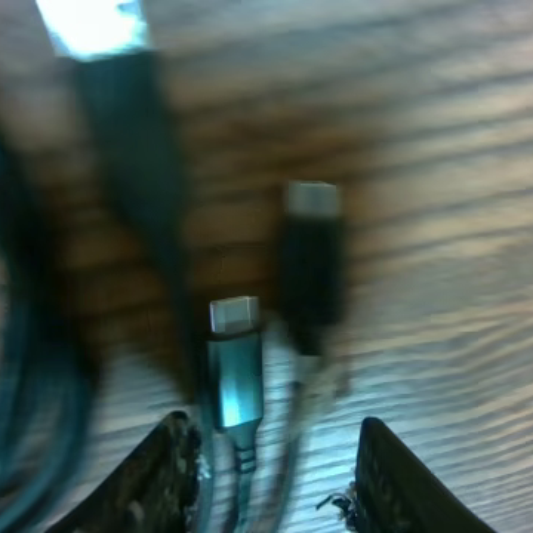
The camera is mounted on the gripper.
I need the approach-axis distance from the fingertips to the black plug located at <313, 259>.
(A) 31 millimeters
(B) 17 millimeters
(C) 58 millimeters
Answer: B
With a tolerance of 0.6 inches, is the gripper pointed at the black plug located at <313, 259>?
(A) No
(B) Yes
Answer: A
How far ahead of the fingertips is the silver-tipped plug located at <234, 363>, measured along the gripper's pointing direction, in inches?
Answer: 0.3 inches
